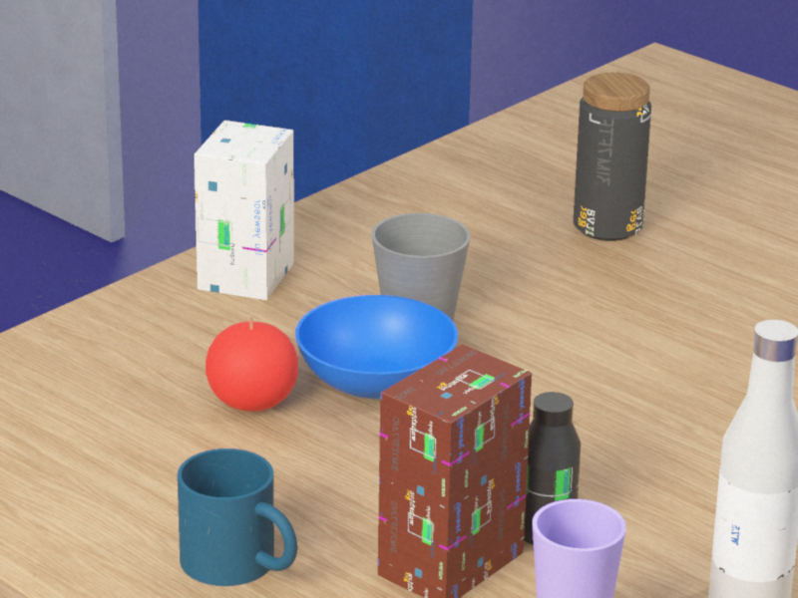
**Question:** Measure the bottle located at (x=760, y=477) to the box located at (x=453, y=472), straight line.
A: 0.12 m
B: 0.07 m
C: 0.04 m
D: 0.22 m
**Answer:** D: 0.22 m

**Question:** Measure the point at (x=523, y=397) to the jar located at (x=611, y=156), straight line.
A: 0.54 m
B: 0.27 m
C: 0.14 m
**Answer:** A: 0.54 m

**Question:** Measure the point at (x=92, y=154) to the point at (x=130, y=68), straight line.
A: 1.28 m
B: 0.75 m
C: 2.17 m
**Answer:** B: 0.75 m

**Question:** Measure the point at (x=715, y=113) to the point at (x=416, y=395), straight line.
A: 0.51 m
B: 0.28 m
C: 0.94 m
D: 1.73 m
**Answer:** C: 0.94 m

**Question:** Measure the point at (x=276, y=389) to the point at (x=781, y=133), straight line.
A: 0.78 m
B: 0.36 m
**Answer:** A: 0.78 m

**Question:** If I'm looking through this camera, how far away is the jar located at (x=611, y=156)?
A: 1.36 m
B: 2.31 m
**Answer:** B: 2.31 m

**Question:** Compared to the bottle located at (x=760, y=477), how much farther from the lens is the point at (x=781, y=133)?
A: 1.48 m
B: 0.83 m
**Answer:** B: 0.83 m

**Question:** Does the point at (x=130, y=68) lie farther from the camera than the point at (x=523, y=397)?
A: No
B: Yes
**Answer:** B: Yes

